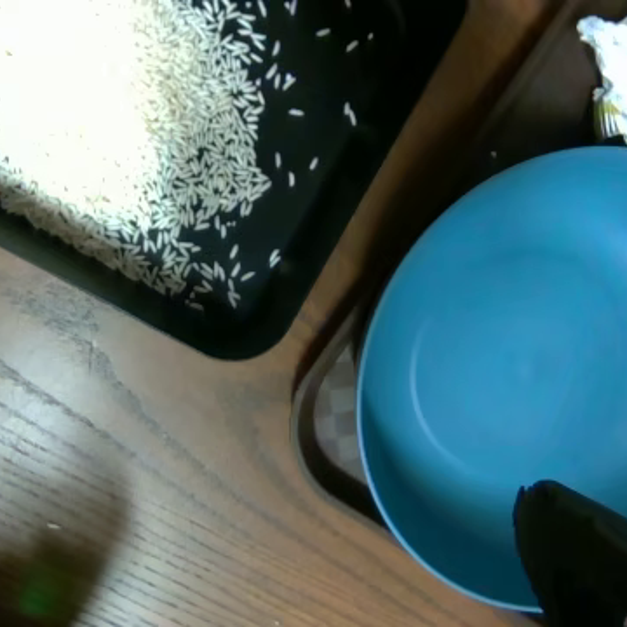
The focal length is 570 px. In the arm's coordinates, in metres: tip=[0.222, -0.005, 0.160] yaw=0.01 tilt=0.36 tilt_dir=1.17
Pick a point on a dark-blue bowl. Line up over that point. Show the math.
Dark-blue bowl: at (580, 350)
Where the gripper would land: (191, 349)
Gap right in the picture ≈ 0.197 m
Gap up in the picture ≈ -0.007 m
Picture right, in the arm's axes = (cos(yaw), sin(yaw)) = (cos(0.01), sin(0.01)) = (1.000, 0.010)
Picture up, in the arm's axes = (-sin(yaw), cos(yaw)) = (-0.010, 1.000)
Move = gap right * picture right + gap up * picture up = 0.197 * (1.000, 0.010) + (-0.007) * (-0.010, 1.000) = (0.197, -0.005) m
Goal = tip + move = (0.222, -0.005) + (0.197, -0.005) = (0.419, -0.010) m
Distance to move = sqrt(0.197^2 + (-0.005)^2) = 0.197 m
Already lined up (within 0.02 m)? 0.197 >= 0.02, so no
